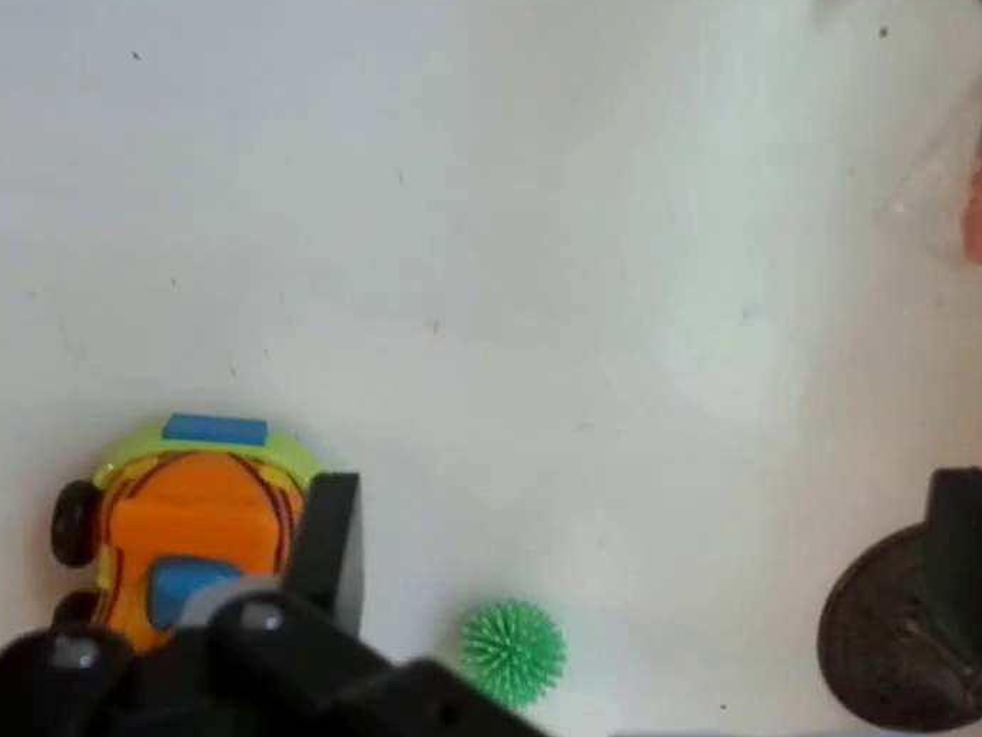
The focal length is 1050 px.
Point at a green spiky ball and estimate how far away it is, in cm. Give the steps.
Pixel: (511, 654)
Opposite edges: (471, 609), (551, 689)
Size in pixels = sqrt((551 - 471)**2 + (689 - 609)**2) = 113 px
True size ~ 3.8 cm
Depth = focal length * true size / size in pixels = 1050 * 3.8 / 113 = 35.3 cm
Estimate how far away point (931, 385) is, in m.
0.376
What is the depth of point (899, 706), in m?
0.408
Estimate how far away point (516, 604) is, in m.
0.365
